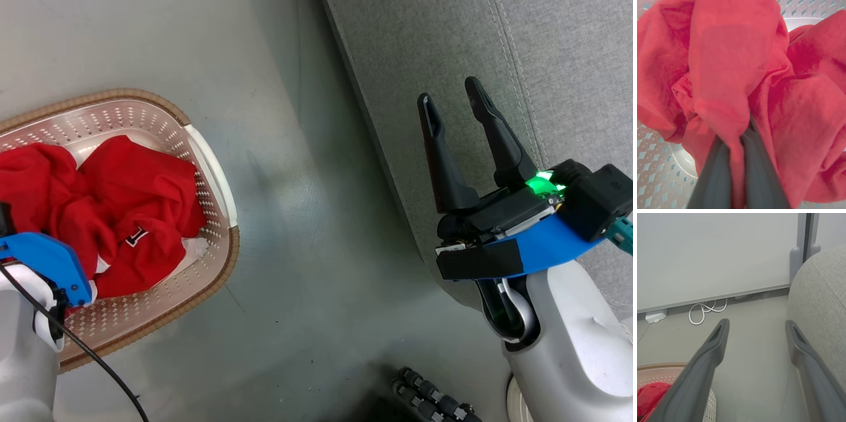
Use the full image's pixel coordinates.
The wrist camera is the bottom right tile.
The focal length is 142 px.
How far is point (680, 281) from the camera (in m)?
0.59
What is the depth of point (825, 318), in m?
0.19
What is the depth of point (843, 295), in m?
0.18
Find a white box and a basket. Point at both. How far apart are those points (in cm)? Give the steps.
White box: pixel (656, 316), depth ≈ 70.0 cm
Basket: pixel (669, 366), depth ≈ 35.1 cm
Difference in the image plane ≈ 31.6 cm
Depth difference = 70.0 - 35.1 = 34.9 cm
Total distance = √(difference in the image plane² + depth difference²) = √(31.6² + 34.9²) = 47.1 cm
